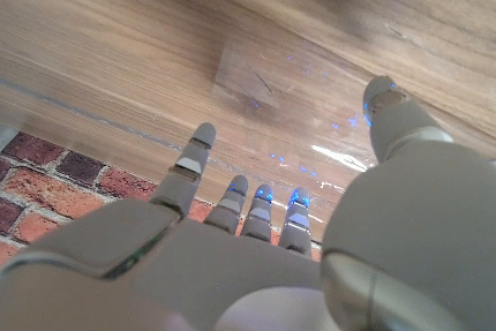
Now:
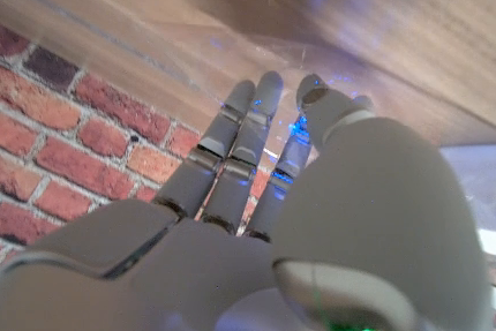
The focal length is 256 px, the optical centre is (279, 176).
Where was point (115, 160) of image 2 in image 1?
hidden
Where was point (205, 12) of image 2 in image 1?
[225, 105]
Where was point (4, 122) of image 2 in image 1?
[34, 221]
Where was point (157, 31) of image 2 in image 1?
[184, 123]
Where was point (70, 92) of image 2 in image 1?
[95, 186]
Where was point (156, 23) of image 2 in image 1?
[185, 118]
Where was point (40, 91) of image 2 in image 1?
[69, 188]
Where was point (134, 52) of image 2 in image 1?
[161, 142]
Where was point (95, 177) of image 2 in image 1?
hidden
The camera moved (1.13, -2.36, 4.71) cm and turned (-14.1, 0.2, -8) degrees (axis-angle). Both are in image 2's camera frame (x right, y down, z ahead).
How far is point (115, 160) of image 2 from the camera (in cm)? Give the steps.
Match in image 1: hidden, so can't triangulate
Depth by eye ≈ 53.1 cm
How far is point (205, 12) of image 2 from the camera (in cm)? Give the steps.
Match in image 1: (225, 105)
Lens distortion: small, but non-square pixels can throw off triangulation
Depth by eye ≈ 17.5 cm
